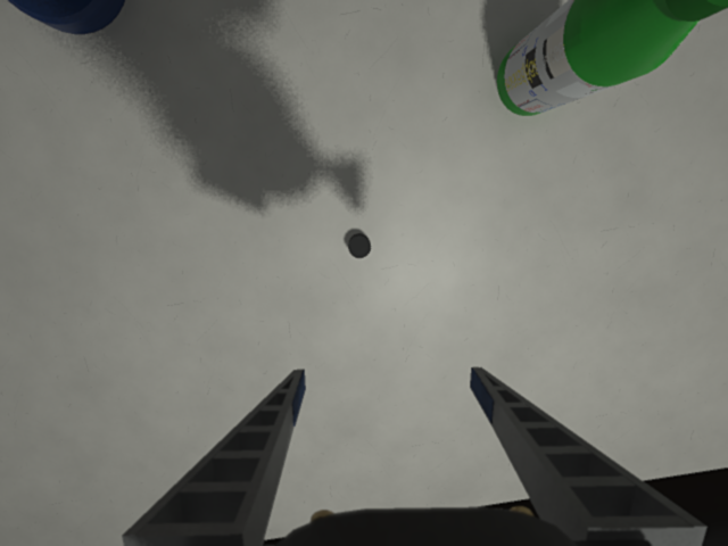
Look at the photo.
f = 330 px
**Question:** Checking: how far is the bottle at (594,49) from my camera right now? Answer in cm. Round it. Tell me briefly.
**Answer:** 17 centimeters or so.

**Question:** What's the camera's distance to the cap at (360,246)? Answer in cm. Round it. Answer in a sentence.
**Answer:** The camera is 29 centimeters from the cap at (360,246).

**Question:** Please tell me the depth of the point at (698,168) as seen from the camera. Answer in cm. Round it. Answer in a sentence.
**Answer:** I'd say 29 centimeters.

